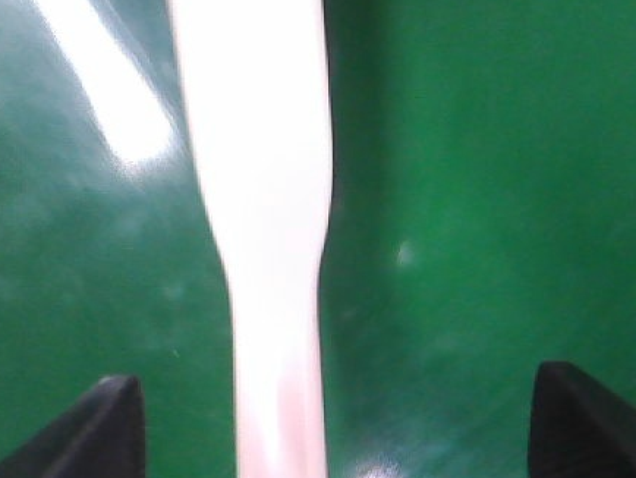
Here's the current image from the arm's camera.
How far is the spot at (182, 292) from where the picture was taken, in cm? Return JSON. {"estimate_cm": 25.9}
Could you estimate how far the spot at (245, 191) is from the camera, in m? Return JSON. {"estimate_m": 0.197}
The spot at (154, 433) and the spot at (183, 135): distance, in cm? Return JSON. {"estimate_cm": 10.9}
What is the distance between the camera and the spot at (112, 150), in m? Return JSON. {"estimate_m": 0.252}
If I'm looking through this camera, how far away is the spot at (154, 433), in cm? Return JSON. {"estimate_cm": 26.7}
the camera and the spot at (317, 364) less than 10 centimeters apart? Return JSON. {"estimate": false}
